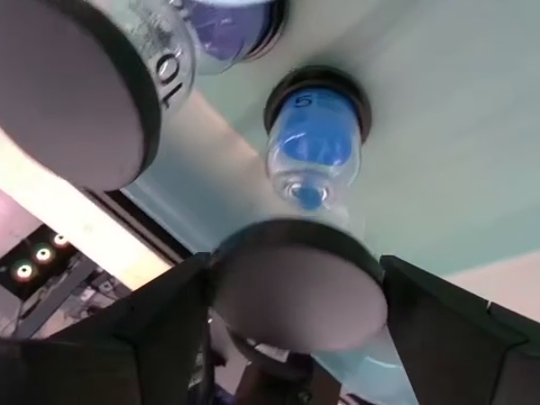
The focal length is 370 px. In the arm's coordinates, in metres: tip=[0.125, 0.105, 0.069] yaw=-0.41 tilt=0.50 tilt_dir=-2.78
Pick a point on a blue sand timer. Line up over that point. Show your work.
Blue sand timer: pixel (313, 158)
Going straight down, the gripper lands at: (315, 218)
Offset right in the image ≈ -0.005 m
Offset up in the image ≈ 0.017 m
Image right, in the arm's axes = (cos(yaw), sin(yaw)) = (cos(-0.41), sin(-0.41)) = (0.917, -0.399)
Image up, in the arm's axes = (-sin(yaw), cos(yaw)) = (0.399, 0.917)
Move = offset right × image right + offset up × image up = -0.005 × (0.917, -0.399) + 0.017 × (0.399, 0.917) = (0.002, 0.018) m
Goal = tip + move = (0.125, 0.105) + (0.002, 0.018) = (0.127, 0.123) m
Length of the move = √(0.002² + 0.018²) = 0.018 m
Lined up before moving (within 0.02 m)? 0.018 < 0.02, so yes
